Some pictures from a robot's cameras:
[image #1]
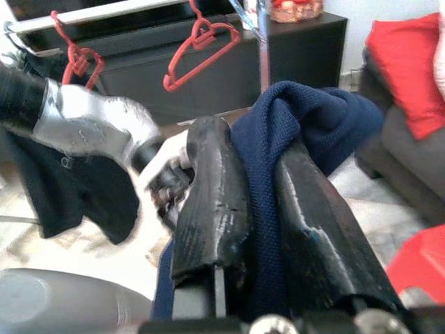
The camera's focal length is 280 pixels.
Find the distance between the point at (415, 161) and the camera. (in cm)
81.3 cm.
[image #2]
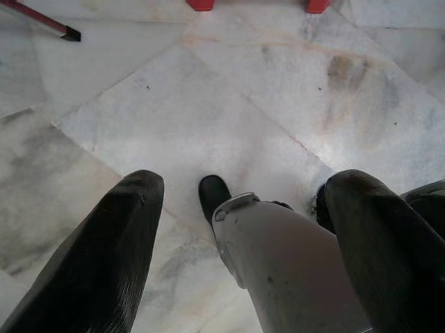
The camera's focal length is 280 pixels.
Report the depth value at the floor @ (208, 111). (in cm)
Maybe 63.9 cm.
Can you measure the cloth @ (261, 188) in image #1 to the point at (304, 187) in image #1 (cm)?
Best guess: 1.0 cm.
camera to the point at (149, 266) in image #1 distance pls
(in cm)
98.4 cm.
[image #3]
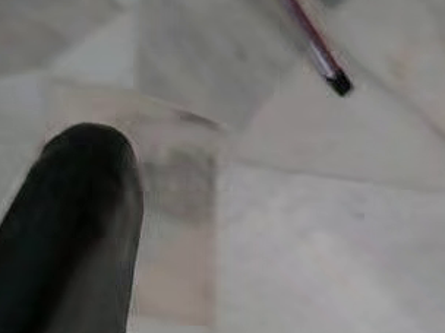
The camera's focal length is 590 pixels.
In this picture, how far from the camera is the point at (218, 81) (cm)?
That's 85.1 cm.
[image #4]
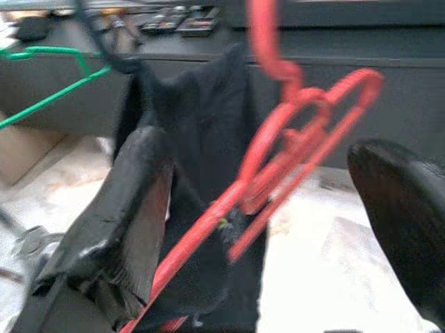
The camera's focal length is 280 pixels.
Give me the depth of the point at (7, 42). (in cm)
87.0 cm, roughly.
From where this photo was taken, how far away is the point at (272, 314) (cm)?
About 70.8 cm.
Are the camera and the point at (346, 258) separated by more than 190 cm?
Nope
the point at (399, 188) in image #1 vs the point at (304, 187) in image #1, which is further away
The point at (399, 188) in image #1 sits farther back.
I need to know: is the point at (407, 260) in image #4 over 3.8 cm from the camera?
Yep
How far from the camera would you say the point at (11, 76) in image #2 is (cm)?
It's 58.5 cm away.
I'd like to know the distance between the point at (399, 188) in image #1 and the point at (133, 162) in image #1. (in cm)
roughly 92.2 cm
